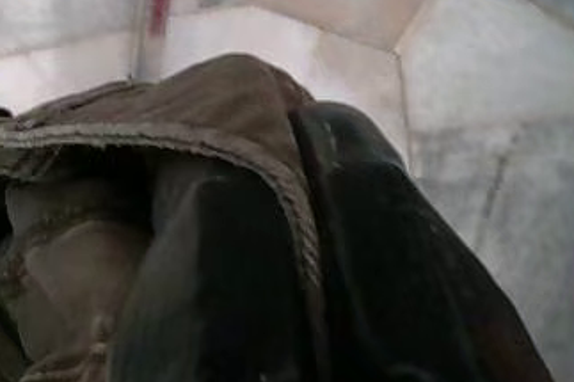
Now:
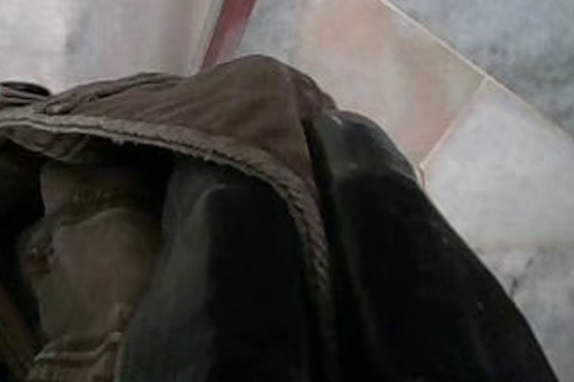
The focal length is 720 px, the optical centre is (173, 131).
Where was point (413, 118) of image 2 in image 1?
[383, 3]
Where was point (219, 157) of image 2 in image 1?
on the gripper
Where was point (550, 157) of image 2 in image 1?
[524, 34]
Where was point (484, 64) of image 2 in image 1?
out of view
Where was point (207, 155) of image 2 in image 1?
on the gripper
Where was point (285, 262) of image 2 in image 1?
on the gripper
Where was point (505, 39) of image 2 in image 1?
out of view
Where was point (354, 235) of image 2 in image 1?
on the gripper
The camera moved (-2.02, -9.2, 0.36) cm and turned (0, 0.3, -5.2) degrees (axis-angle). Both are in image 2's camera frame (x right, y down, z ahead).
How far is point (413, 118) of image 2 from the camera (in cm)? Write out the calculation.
In image 1: (383, 3)
Lens distortion: small
With the camera's turn undone = (383, 3) rotated by (0, -0.3, 5.2) degrees = (390, 23)
Parallax in y = 23 - 118 = -95 px
Pixels from centre = 23 - 131 = -108 px
Depth = (focal length * move down - pixels from centre * move ahead) / parallax = (720 * (-9.2) - (-108) * 0.36) / (-95) = (-6624 - (-38.88)) / (-95) = -6585.12 / (-95) = 69.3 cm
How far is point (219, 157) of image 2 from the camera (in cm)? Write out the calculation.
In image 1: it moves with the camera, so can't triangulate
Depth: about 7.4 cm
